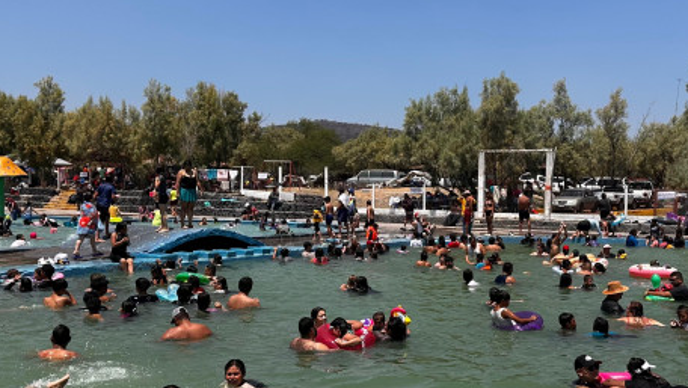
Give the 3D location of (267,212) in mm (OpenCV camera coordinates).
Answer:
(-3368, 830, 33172)

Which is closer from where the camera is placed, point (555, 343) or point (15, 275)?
point (555, 343)

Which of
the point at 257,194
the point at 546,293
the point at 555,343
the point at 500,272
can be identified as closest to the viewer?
the point at 555,343

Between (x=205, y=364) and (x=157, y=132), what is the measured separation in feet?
153

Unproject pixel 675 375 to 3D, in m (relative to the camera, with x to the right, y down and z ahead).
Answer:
(4.58, 2.50, 9.88)

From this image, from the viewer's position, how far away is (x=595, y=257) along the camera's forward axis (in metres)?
22.8

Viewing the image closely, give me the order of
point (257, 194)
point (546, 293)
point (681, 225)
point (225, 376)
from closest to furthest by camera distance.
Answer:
point (225, 376) < point (546, 293) < point (681, 225) < point (257, 194)

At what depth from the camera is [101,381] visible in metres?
9.43

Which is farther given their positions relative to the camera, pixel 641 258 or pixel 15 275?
pixel 641 258

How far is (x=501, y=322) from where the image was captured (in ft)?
41.2

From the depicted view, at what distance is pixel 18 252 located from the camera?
72.7 ft

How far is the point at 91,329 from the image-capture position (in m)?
12.4

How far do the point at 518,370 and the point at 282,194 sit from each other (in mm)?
32853

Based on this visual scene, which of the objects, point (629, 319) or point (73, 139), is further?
point (73, 139)

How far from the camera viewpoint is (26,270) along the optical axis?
17358 mm

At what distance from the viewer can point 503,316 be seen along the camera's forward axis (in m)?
12.5

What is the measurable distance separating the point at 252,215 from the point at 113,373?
26.1 meters

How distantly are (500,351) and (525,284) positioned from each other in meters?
6.87

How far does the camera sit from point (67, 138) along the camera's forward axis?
58.0m

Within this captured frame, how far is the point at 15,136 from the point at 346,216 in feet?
114

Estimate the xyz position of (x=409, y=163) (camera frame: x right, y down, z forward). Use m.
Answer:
(5.67, -2.56, 63.47)

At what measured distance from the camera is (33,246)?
23875 millimetres

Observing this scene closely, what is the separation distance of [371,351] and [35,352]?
16.0ft
